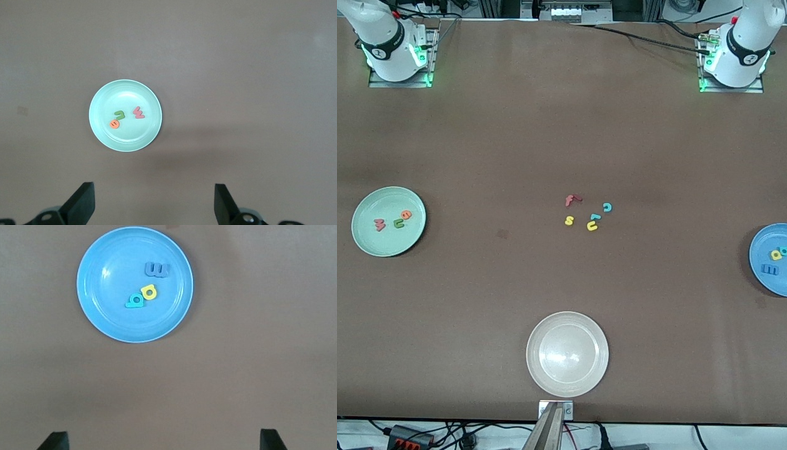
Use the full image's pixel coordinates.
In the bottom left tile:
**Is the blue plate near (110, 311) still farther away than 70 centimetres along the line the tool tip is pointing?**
No

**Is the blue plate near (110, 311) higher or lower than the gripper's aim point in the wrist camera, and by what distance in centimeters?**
Up by 3.0 centimetres

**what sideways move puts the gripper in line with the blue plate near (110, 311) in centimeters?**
Left by 12.5 centimetres

